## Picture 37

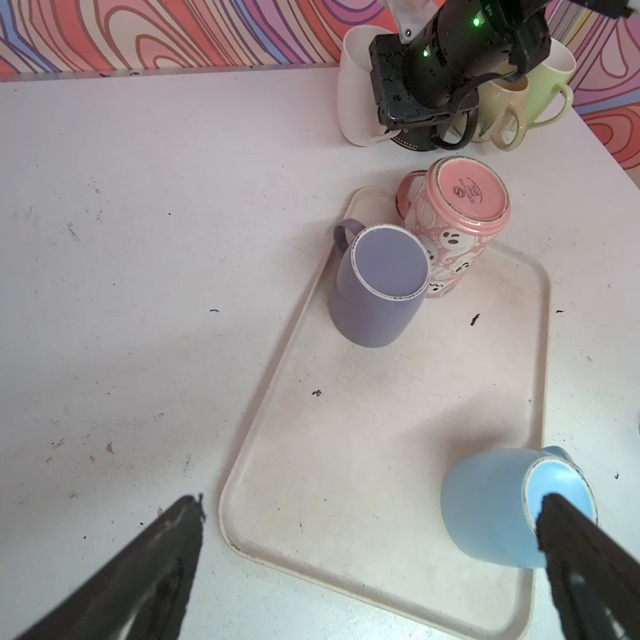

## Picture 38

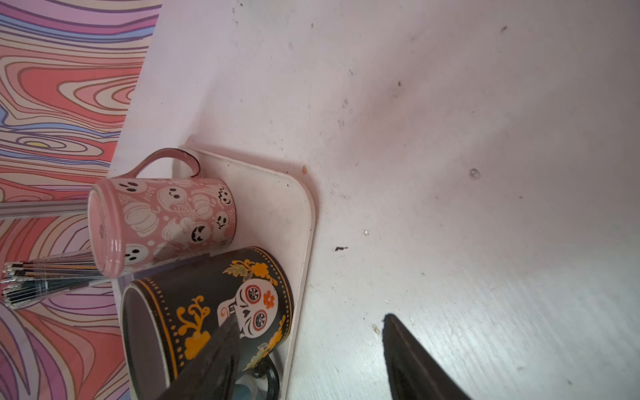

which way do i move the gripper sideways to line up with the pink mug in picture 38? left
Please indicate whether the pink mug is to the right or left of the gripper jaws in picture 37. right
